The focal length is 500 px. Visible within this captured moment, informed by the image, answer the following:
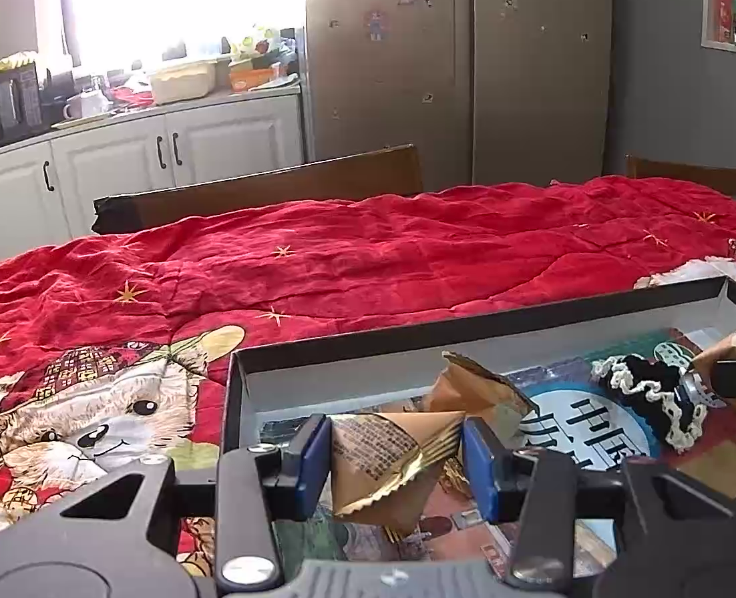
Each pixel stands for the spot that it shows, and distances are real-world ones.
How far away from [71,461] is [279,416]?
0.393ft

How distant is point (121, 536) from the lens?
0.064 meters

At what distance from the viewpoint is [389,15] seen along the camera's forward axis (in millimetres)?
1140

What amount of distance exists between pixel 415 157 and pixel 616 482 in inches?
25.11

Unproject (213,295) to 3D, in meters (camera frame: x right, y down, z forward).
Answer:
(-0.116, -0.003, 0.361)

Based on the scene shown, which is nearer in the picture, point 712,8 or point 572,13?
point 712,8

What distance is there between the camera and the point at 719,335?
27.4cm

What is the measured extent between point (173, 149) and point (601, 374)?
162.1 centimetres

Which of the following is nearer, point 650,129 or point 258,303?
point 258,303

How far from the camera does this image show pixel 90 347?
0.310 metres

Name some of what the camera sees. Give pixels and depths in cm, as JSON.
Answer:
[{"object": "brown folded paper packet", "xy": [389, 458], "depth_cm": 13.7}, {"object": "shallow black box", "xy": [469, 328], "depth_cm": 25.4}]

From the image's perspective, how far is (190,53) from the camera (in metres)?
1.699

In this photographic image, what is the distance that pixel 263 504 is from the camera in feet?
0.262

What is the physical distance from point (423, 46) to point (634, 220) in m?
0.953

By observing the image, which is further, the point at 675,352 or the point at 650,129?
the point at 650,129

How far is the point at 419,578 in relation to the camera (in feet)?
0.191

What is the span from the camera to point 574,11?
1.189 meters

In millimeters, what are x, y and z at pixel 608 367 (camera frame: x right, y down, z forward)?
(117, 33, 220)
